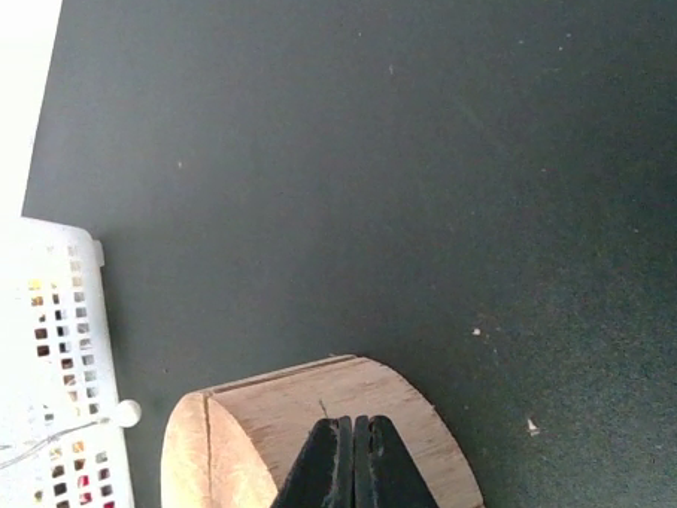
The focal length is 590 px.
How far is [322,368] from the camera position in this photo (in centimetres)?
16.4

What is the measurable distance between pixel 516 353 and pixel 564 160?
43 mm

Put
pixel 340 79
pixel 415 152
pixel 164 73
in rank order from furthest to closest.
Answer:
pixel 164 73, pixel 340 79, pixel 415 152

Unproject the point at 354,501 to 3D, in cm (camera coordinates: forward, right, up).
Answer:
(7.0, 0.2, -3.0)

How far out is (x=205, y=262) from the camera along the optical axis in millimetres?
265

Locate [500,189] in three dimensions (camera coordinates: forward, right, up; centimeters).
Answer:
(12.8, 3.5, 1.4)

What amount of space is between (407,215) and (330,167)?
37 mm

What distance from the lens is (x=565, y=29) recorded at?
0.365ft

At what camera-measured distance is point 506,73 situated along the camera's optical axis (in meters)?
0.123

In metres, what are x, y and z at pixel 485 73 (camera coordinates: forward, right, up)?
(0.128, 0.032, 0.040)

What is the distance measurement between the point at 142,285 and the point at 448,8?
0.263 meters

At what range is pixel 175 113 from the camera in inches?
10.92

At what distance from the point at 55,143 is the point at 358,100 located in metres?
0.442

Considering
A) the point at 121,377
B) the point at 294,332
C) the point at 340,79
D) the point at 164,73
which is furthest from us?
the point at 121,377

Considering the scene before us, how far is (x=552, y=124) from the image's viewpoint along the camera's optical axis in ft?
0.380

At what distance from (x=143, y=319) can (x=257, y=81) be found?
190 mm

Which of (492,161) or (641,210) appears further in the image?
(492,161)

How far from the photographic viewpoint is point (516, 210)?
12.5 centimetres

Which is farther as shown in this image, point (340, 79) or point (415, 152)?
point (340, 79)

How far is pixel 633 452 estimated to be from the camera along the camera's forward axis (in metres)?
0.109

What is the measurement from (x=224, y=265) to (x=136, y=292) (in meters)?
0.133

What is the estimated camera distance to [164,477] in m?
0.180

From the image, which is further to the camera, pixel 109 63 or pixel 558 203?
pixel 109 63
